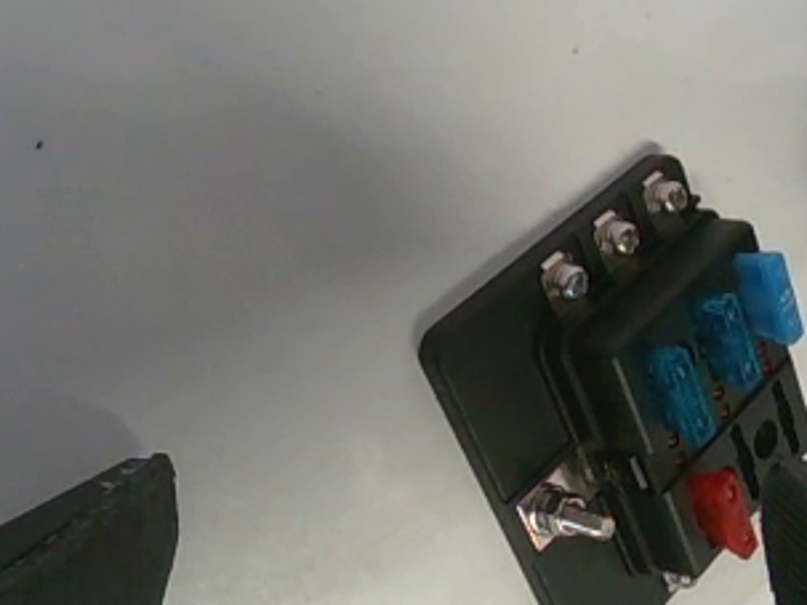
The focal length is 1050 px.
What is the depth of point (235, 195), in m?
0.158
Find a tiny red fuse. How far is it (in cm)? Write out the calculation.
Location: (717, 494)
Edges: (710, 473), (738, 556)
Size in pixels = sqrt((738 - 710)**2 + (556 - 473)**2) = 88 px
Physical size ~ 1.7 cm
Depth = focal length * physical size / size in pixels = 1050 * 1.7 / 88 = 20.3 cm
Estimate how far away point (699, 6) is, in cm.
21.7
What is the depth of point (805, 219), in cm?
25.1
